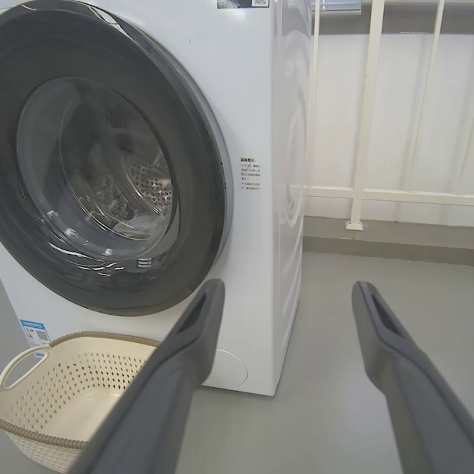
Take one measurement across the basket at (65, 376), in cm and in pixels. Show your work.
Real size: about 21.8 cm
Edges: (17, 445), (98, 332)
Apparent size = sqrt((98 - 17)^2 + (445 - 332)^2) = 139 px
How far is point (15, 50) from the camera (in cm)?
42.0
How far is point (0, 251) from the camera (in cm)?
60.4
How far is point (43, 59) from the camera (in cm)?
43.0
